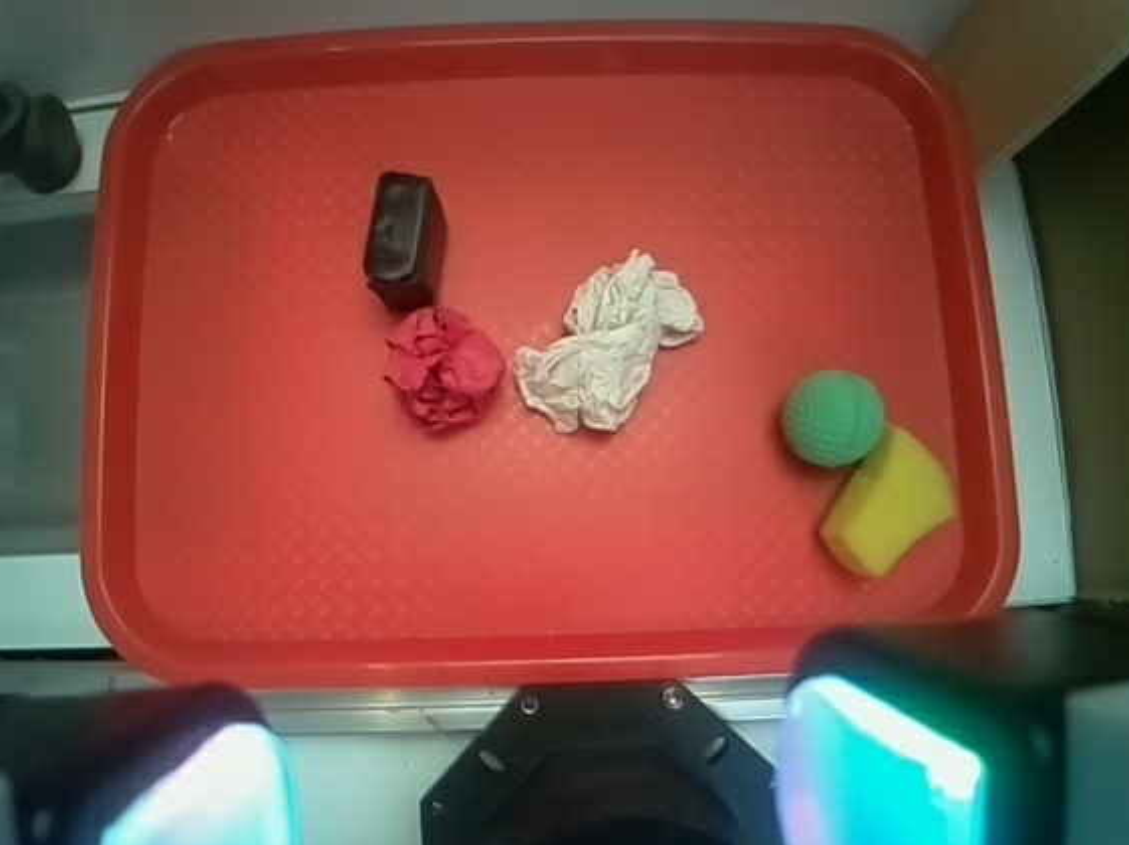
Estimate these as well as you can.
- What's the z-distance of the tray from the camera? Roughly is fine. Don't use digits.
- Two hundred ninety-five millimetres.
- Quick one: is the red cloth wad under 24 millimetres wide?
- Nope.
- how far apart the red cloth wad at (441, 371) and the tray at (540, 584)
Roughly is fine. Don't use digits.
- One hundred two millimetres.
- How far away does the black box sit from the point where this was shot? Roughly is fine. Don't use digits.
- Two hundred seventy-four millimetres.
